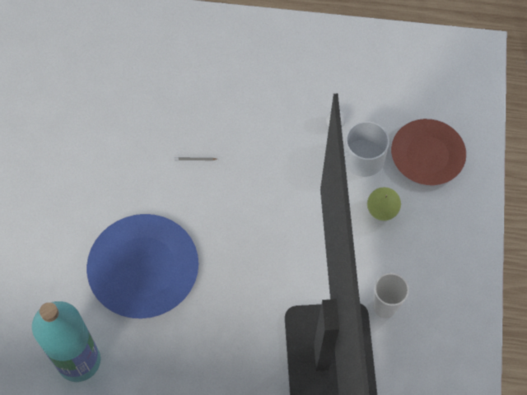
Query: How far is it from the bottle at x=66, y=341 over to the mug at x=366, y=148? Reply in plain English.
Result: 0.80 m or so.
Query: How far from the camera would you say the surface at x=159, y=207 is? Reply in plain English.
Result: About 2.08 m.
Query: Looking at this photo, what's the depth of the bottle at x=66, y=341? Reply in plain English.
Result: Roughly 1.71 m.
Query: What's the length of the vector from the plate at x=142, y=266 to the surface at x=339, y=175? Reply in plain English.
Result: Estimated: 0.61 m.
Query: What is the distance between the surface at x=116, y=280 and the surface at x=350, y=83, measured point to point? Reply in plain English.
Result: Straight line: 0.69 m.
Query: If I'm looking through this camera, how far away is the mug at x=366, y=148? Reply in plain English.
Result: I'd estimate 2.14 m.
